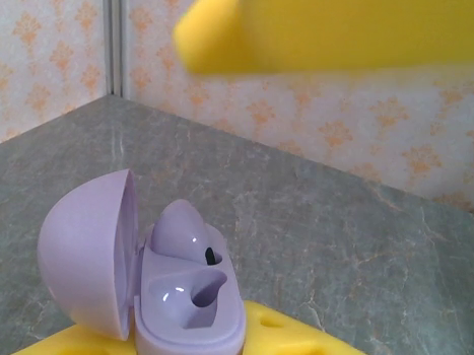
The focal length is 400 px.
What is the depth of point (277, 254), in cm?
49.2
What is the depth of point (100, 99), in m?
0.841
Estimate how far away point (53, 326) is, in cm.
38.7
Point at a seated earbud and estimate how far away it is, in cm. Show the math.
Position in the image: (182, 229)
Opposite edges: (159, 218), (205, 251)
Span in pixels = √((205 - 159)² + (251 - 218)²) = 57 px
Actual span ≈ 1.3 cm
Depth = focal length × actual span / span in pixels = 400 × 1.3 / 57 = 9.1 cm
